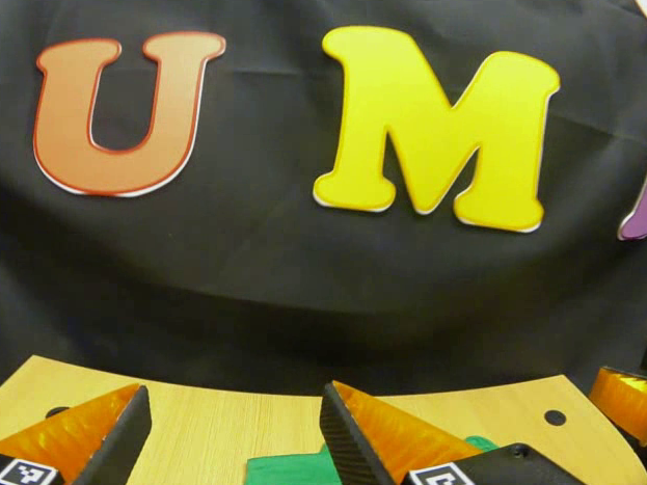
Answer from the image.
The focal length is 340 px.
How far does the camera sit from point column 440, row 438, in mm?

88 mm

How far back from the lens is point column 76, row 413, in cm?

7.8 cm

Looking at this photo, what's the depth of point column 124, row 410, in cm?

9.0 cm

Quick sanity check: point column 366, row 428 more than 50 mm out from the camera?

Yes

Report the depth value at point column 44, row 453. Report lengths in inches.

2.0 in

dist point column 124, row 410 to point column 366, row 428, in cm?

8.9 cm

